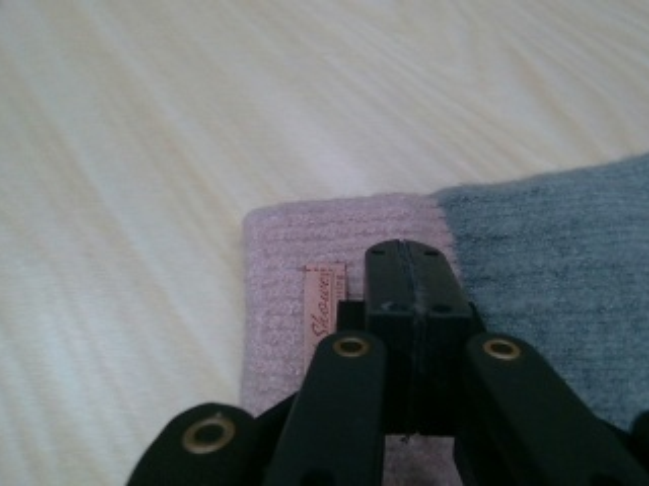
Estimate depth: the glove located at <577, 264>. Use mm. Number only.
110

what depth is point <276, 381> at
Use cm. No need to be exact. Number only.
9

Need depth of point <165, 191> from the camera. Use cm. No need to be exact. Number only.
14

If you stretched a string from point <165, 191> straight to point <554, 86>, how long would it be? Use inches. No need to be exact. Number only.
6

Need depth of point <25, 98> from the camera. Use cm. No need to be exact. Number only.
16

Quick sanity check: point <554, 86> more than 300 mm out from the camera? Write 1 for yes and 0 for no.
0

